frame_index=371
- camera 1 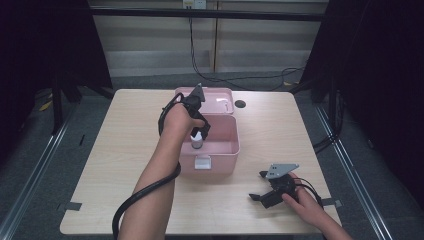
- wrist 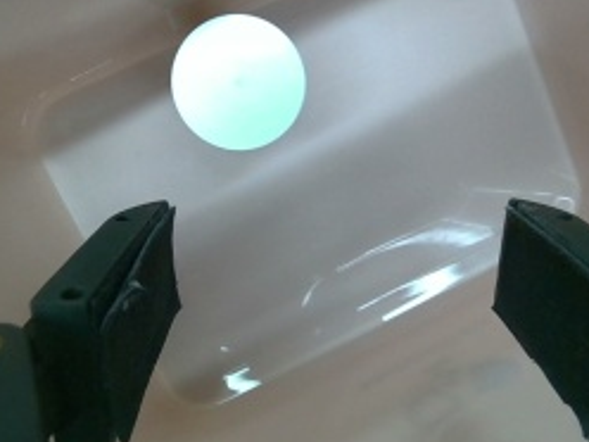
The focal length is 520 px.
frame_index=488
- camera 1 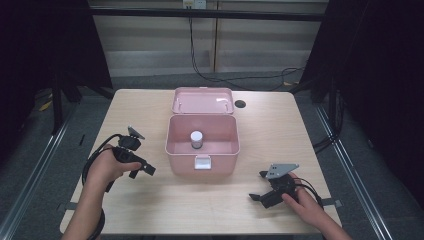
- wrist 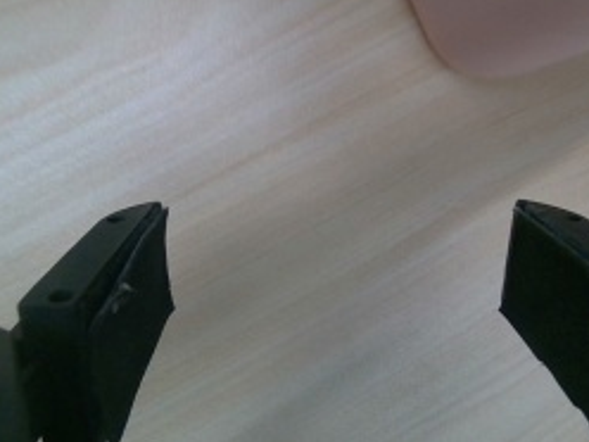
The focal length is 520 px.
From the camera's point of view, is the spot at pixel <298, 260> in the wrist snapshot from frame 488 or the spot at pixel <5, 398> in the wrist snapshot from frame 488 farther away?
the spot at pixel <298, 260> in the wrist snapshot from frame 488
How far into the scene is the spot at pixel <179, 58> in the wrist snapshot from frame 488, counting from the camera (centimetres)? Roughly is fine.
approximately 15 centimeters
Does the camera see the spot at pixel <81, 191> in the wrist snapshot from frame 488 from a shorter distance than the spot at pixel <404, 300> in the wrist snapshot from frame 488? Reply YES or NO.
YES
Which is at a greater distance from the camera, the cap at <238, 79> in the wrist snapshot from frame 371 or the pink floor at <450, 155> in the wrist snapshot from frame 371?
the pink floor
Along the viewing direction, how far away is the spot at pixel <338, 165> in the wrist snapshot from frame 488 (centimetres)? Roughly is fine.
approximately 16 centimeters
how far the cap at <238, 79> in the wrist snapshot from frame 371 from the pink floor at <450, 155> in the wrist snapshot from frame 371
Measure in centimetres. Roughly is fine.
approximately 11 centimeters
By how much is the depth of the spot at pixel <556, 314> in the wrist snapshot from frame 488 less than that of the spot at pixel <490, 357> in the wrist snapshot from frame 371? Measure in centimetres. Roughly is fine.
10 centimeters
